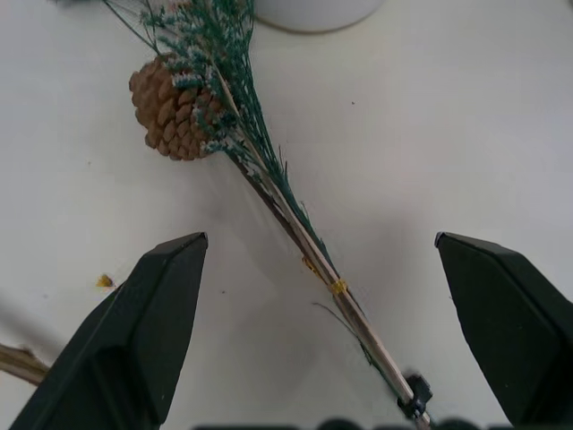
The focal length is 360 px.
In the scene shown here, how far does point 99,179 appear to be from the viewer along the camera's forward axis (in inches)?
5.63

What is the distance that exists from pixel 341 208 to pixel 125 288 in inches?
3.47

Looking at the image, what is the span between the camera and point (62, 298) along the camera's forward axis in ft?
0.430

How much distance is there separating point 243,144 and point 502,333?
0.100 m

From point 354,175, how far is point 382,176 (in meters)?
0.011

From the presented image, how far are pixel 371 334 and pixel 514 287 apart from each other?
0.063 meters

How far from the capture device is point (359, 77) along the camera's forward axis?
0.506 feet

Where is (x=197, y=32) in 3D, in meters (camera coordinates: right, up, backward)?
(-0.032, 0.066, -0.126)

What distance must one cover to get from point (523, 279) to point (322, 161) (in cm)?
8.7

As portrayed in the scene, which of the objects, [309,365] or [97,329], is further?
[309,365]

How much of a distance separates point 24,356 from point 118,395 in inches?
3.68

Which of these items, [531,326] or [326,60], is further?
[326,60]

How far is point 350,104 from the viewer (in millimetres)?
150

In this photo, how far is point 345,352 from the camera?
0.408 ft

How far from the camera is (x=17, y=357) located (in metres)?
0.125

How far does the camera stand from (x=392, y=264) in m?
0.129

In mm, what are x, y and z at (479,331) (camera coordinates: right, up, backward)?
(45, -27, -82)

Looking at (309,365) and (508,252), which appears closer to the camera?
(508,252)

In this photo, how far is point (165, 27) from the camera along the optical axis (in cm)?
14.7

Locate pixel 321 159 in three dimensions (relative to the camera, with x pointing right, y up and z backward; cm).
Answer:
(1.4, 2.3, -14.3)

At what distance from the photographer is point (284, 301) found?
0.424ft
